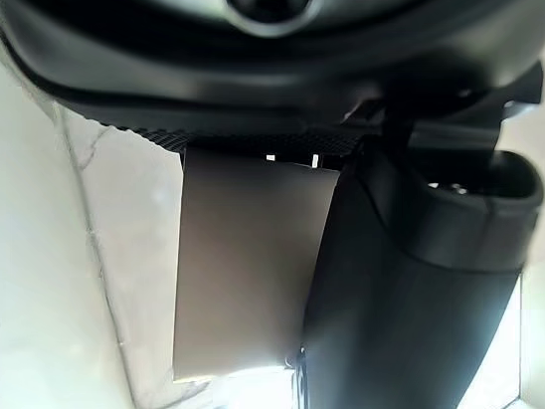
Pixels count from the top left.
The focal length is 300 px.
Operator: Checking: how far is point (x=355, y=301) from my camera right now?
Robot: approximately 66 mm
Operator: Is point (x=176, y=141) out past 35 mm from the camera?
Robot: yes
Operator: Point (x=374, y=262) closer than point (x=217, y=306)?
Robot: yes
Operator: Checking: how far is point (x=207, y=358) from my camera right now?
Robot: approximately 92 mm
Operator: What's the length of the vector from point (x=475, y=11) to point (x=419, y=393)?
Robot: approximately 72 mm
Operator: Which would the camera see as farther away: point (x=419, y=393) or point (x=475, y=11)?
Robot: point (x=419, y=393)
